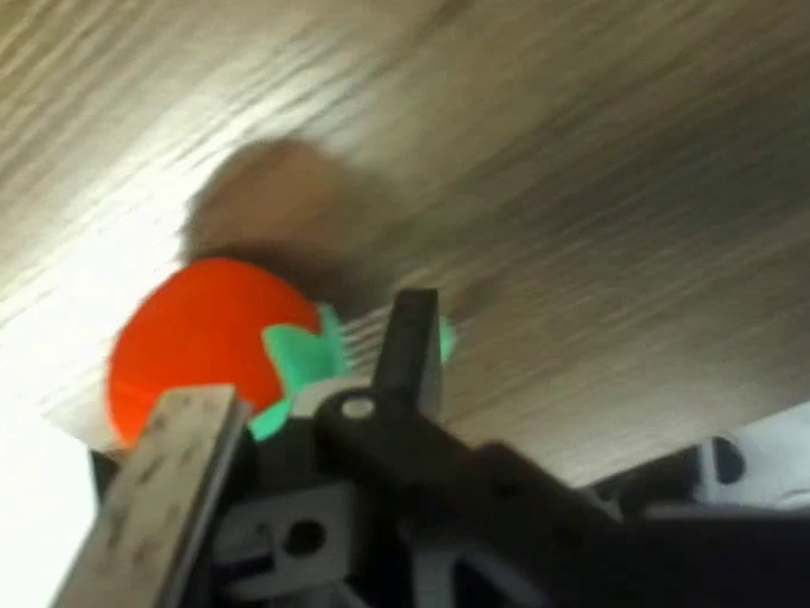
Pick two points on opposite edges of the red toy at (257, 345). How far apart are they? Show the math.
True span ≈ 4.9 cm
Endpoints: (107, 359), (340, 338)
Apparent span = √((340 − 107)² + (359 − 338)²) = 234 px
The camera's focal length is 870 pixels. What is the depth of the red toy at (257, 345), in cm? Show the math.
Depth = focal length × true span ÷ apparent span = 870 × 4.9 ÷ 234 = 18.2 cm
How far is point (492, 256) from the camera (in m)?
0.21
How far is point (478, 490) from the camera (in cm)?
9.2
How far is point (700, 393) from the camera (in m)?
0.23
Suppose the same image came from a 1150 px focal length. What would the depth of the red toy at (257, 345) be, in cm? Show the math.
Depth = focal length × true span ÷ apparent span = 1150 × 4.9 ÷ 234 = 24.1 cm
